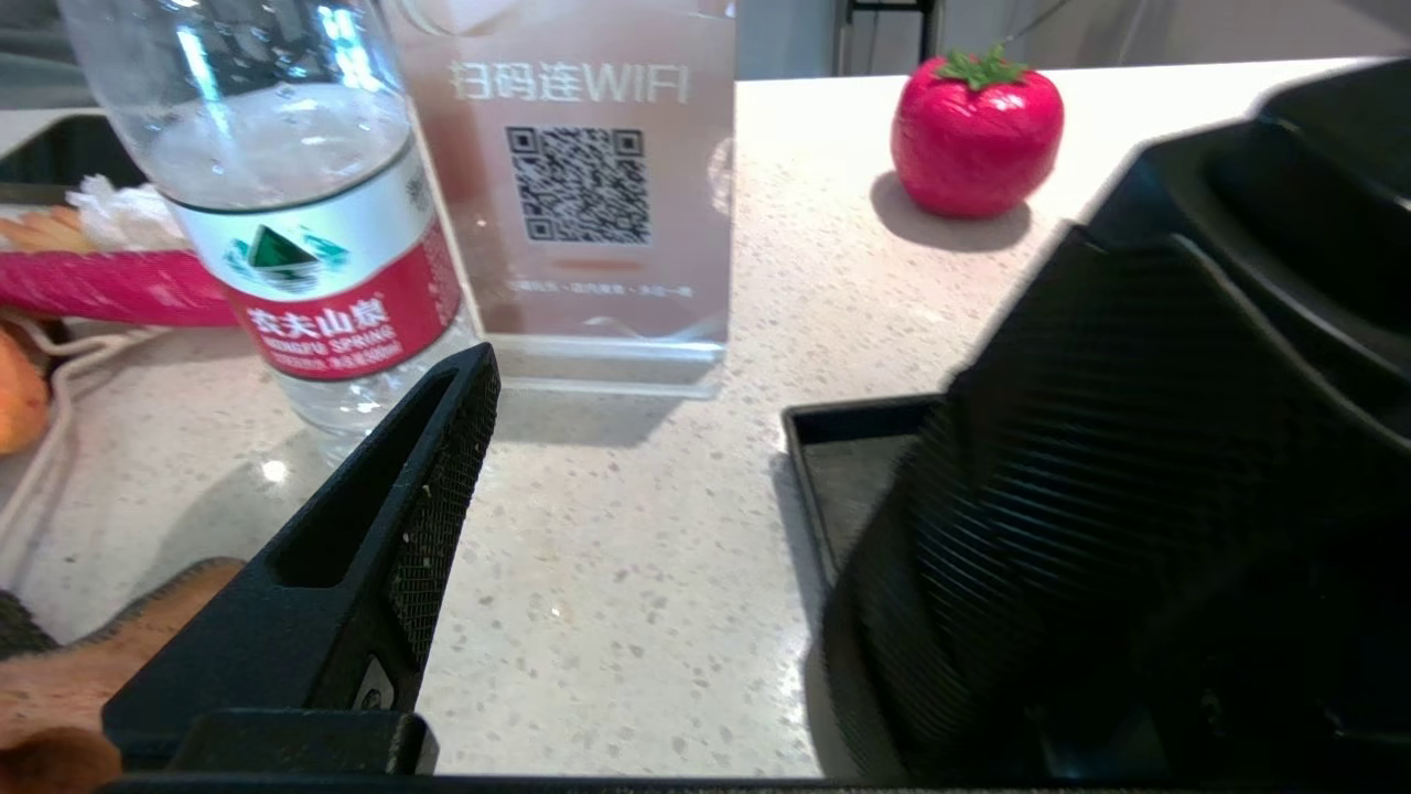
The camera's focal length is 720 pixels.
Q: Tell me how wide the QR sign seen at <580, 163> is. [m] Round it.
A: It measures about 0.04 m.
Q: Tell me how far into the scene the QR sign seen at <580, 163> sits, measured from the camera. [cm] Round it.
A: Looks like 24 cm.
